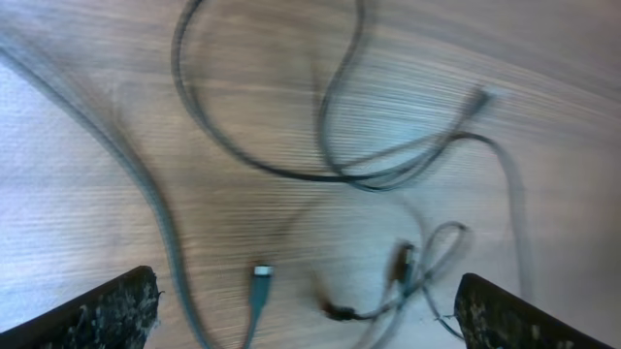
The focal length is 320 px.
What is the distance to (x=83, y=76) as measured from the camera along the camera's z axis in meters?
0.135

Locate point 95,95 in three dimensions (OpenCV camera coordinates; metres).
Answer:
(-0.096, -0.036, 0.139)

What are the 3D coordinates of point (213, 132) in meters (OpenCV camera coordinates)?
(-0.051, -0.023, 0.164)

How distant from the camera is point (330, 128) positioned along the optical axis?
19.1 centimetres

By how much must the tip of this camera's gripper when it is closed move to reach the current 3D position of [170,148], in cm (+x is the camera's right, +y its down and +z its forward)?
(-7.0, -4.7, 6.3)

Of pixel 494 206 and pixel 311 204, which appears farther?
pixel 494 206

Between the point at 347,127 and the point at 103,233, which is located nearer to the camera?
the point at 103,233

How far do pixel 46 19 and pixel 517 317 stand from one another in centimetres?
18.7

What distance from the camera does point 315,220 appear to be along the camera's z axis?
20.7 cm

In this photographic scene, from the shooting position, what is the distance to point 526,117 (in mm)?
261

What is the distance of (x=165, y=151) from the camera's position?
0.157 meters

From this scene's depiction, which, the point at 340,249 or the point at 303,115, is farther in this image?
the point at 340,249

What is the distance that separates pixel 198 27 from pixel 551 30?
26.1 centimetres

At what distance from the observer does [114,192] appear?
15.4 cm

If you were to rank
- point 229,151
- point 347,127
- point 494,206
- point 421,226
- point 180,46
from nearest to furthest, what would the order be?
point 180,46 → point 229,151 → point 347,127 → point 421,226 → point 494,206

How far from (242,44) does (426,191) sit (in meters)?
0.167

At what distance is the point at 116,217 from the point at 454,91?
224mm

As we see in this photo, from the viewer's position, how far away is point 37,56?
0.416ft

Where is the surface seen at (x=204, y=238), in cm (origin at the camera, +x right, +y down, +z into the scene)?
(-6.1, 3.6, 18.0)

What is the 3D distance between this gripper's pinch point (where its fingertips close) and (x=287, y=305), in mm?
139

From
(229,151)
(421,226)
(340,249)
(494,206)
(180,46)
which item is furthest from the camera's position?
(494,206)

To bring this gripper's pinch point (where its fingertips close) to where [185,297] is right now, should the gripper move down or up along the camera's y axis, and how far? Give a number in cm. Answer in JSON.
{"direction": "down", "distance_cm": 3.9}

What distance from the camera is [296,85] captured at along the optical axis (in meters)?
0.174

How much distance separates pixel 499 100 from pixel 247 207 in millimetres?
206

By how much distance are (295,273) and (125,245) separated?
10.5 centimetres

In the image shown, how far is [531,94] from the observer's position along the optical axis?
0.254 metres

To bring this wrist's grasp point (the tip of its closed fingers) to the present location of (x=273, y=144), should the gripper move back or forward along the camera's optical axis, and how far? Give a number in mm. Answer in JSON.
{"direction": "forward", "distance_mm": 84}
